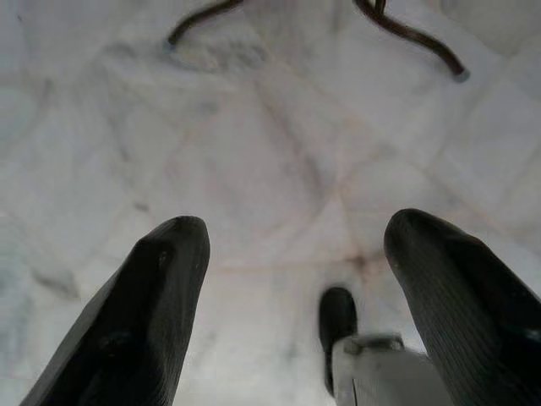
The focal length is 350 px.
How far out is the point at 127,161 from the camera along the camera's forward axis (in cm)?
76.3

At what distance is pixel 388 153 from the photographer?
0.681 m

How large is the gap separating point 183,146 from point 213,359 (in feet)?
1.434

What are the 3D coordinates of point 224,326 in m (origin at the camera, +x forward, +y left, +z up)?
(0.655, 0.094, -0.234)

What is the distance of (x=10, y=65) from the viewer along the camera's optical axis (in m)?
0.848

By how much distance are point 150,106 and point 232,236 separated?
373 mm

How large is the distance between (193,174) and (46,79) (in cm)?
48.1

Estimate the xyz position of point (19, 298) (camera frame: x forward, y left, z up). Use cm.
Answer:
(71.4, 53.5, -19.7)

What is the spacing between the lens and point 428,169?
0.667 m

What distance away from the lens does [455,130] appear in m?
0.687

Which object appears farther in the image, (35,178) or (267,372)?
(35,178)

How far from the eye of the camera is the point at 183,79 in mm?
785

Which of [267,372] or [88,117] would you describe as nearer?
[267,372]

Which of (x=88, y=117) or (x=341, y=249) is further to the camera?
(x=88, y=117)

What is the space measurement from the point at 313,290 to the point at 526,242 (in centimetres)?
40.2

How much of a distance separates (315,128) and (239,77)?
210 mm

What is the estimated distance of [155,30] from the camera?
82.1 centimetres

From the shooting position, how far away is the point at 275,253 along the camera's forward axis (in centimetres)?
66.7

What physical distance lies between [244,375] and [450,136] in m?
0.615

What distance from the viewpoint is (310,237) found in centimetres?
66.6

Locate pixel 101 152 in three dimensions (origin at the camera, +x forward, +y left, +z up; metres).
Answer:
(0.790, 0.400, 0.120)
